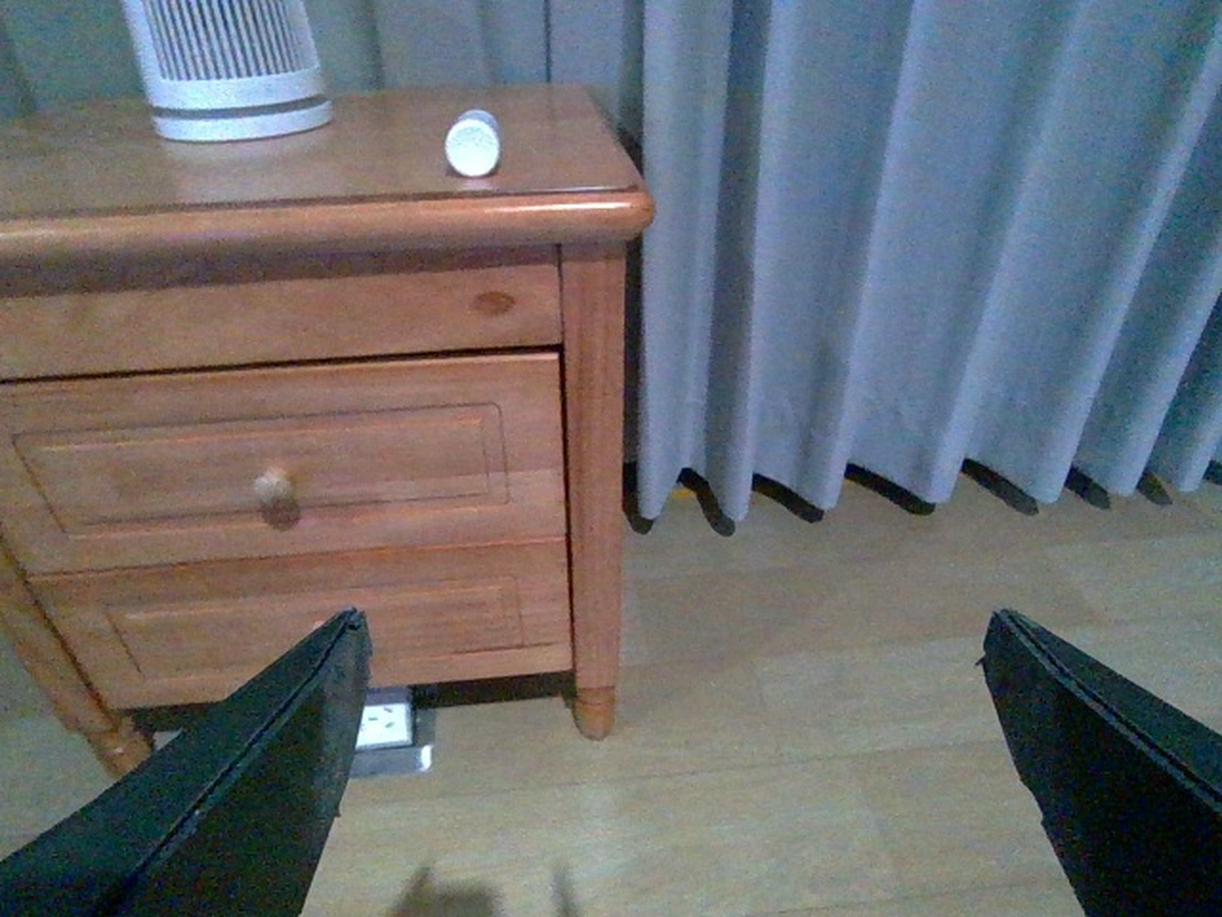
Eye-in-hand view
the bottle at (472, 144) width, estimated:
0.031 m
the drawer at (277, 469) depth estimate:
0.506 m
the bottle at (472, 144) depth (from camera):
0.432 m
